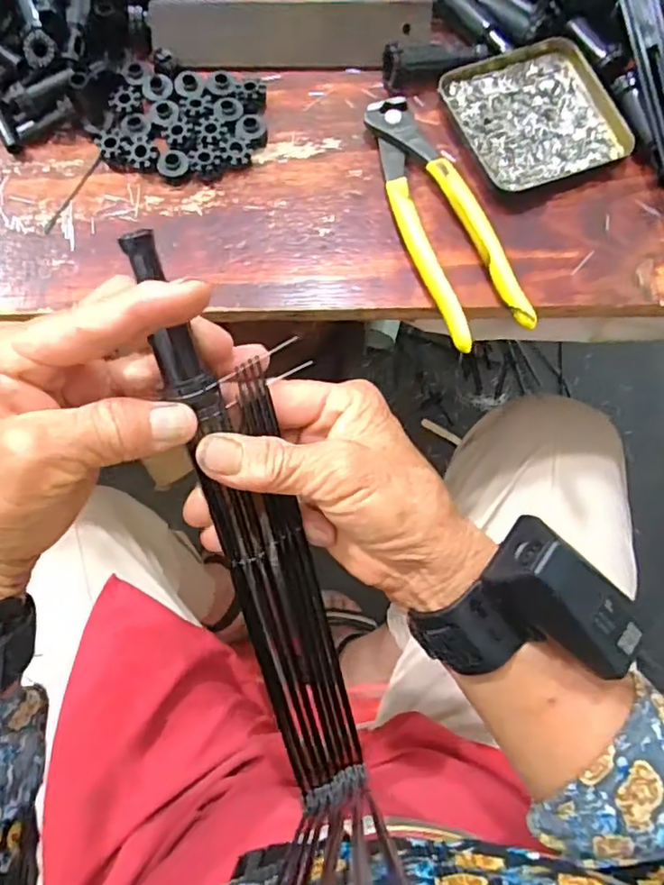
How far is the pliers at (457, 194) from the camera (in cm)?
34.7
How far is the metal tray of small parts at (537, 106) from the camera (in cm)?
37.1
